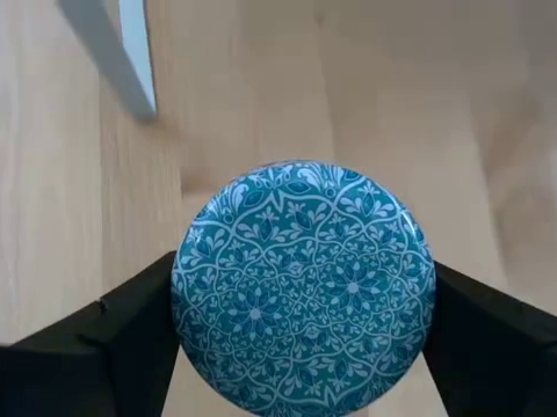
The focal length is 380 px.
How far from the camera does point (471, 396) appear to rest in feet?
0.250

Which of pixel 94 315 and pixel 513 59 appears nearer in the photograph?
pixel 94 315

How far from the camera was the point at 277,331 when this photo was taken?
8.3 cm

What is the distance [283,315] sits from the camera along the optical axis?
0.082 m

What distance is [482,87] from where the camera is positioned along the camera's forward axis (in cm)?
25.3

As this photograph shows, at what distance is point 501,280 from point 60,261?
0.853ft

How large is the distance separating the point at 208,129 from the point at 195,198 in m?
0.044

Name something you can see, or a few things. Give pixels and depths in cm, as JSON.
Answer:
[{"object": "blue holder", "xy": [303, 287], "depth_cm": 8.2}]

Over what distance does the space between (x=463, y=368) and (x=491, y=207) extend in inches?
7.46

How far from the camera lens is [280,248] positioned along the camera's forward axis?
0.269 feet

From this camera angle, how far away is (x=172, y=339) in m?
0.087

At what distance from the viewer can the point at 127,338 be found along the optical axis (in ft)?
0.213

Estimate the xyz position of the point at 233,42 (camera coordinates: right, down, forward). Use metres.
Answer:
(-0.029, -0.108, 0.242)

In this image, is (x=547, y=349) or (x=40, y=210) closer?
(x=547, y=349)

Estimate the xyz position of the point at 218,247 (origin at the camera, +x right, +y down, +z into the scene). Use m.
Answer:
(-0.013, 0.008, 0.082)

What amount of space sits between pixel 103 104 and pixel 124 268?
0.331 feet

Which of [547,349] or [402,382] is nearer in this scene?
[547,349]

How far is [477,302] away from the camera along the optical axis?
75 mm
